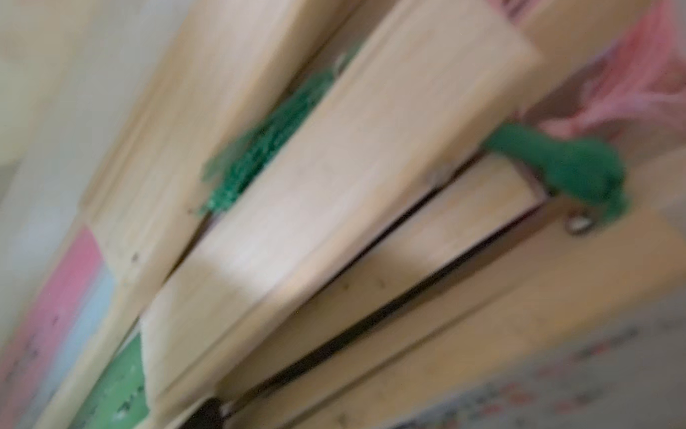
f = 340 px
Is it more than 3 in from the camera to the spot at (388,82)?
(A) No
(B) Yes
A

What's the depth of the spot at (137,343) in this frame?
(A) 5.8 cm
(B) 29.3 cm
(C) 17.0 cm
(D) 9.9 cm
D

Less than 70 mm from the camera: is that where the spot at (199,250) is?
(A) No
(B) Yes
A

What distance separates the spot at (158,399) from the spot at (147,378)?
0.7 cm

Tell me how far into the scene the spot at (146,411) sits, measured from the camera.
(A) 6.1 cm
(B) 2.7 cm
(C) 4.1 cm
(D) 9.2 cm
D

